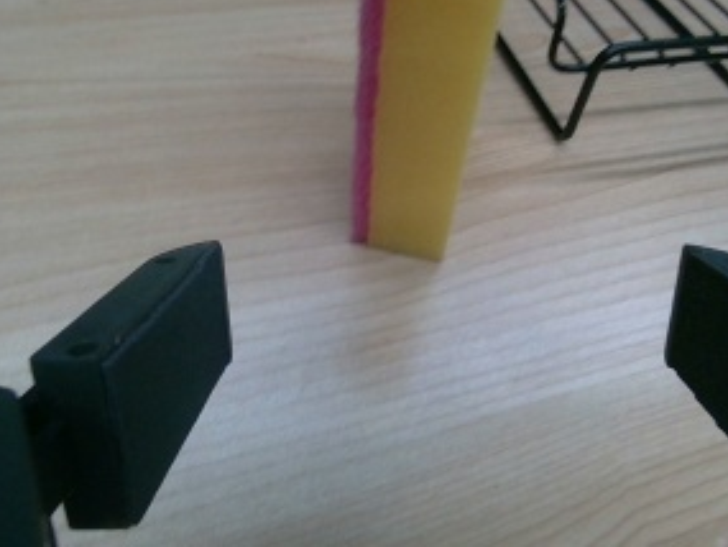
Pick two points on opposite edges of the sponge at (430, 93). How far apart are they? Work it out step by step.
Real span ≈ 2.9 cm
Endpoints: (358, 88), (477, 97)
Apparent span = √((477 − 358)² + (97 − 88)²) = 119 px
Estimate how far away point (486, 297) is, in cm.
17.7
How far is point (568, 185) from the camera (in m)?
0.212
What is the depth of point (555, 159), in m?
0.220
